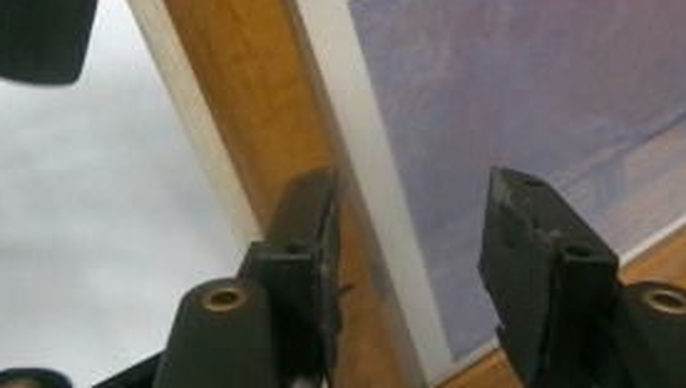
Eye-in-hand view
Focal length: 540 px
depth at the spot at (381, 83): 11 centimeters
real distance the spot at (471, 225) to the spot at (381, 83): 6 centimeters
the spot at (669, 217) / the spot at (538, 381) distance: 15 centimeters
